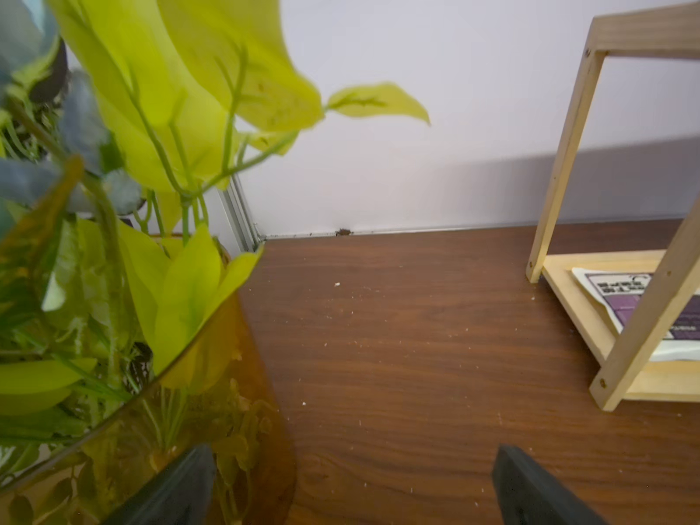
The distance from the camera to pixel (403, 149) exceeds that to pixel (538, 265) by 14.8 cm.
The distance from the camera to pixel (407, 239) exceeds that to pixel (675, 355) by 26.9 cm.
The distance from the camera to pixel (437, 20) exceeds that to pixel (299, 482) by 19.1 cm.
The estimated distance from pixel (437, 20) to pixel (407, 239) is 27.3 cm.
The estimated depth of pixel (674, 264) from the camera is 16.9 cm.
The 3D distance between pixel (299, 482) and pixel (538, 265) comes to 33.1 cm.
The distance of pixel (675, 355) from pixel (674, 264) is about 10.5 cm.
